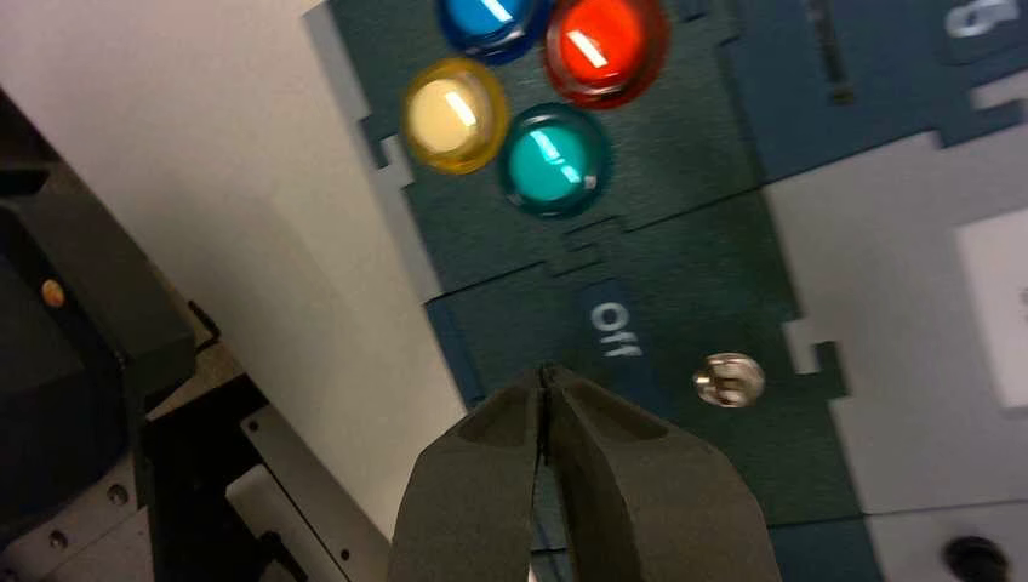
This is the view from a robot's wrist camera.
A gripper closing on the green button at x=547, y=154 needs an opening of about 21 millimeters.
